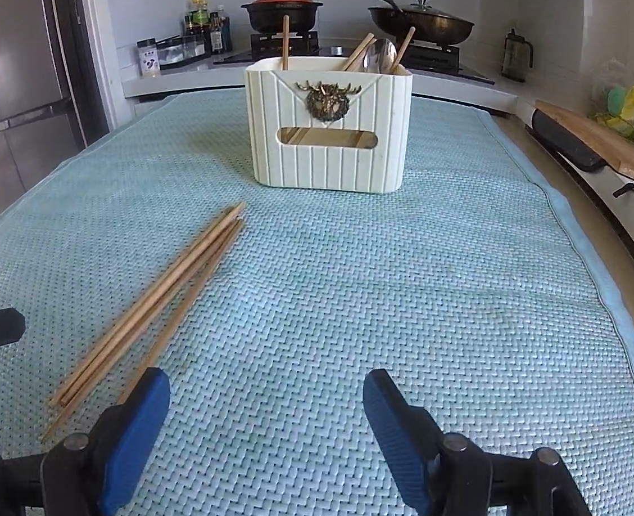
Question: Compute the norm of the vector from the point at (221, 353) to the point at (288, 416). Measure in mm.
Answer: 57 millimeters

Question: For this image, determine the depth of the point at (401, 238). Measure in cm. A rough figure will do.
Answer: 29 centimeters

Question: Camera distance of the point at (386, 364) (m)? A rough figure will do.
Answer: 0.19 meters

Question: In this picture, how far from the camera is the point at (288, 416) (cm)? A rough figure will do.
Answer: 17 centimeters

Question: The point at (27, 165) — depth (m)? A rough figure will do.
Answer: 0.91 meters

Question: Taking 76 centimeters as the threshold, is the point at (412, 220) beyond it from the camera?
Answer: no

